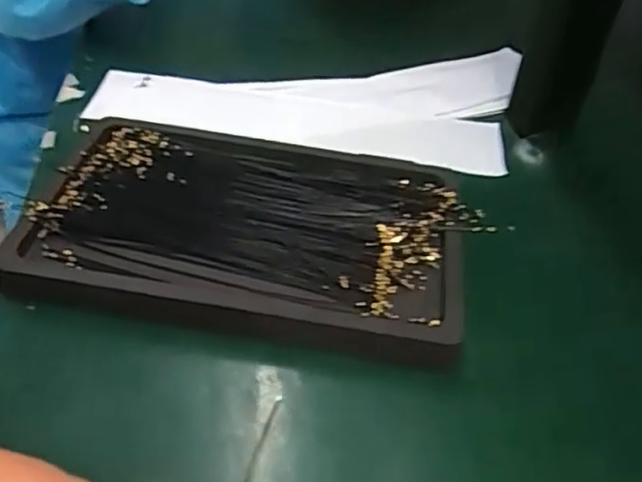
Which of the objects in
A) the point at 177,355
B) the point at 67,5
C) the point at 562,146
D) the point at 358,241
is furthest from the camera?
the point at 67,5

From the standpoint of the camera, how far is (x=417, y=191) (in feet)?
1.343

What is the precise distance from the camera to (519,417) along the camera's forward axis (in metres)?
0.557

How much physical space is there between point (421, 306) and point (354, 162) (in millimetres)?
128

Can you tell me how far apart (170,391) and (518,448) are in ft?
1.211

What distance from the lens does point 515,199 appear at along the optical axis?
466mm

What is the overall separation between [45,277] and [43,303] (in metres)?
0.018

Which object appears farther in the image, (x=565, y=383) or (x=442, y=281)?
(x=565, y=383)

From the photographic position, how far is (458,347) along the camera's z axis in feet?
1.051

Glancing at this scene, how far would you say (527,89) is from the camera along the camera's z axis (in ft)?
1.655

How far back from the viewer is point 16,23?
0.557 meters

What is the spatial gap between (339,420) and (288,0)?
60.3 centimetres

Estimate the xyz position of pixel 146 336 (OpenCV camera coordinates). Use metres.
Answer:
(-0.092, 0.051, 0.340)

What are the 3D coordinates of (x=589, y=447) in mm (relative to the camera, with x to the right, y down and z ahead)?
(232, 179, 556)

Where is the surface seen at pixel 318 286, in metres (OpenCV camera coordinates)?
(-0.001, 0.025, 0.351)

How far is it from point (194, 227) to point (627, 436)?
411mm

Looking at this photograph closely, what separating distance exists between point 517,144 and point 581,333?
0.168m

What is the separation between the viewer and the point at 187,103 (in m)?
0.522

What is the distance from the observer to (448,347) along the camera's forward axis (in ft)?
1.049

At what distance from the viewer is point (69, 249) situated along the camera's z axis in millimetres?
359

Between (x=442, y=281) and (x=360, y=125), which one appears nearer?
(x=442, y=281)

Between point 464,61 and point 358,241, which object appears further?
point 464,61

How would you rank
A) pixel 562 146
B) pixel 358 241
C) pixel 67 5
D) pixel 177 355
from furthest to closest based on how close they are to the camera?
pixel 67 5, pixel 562 146, pixel 358 241, pixel 177 355
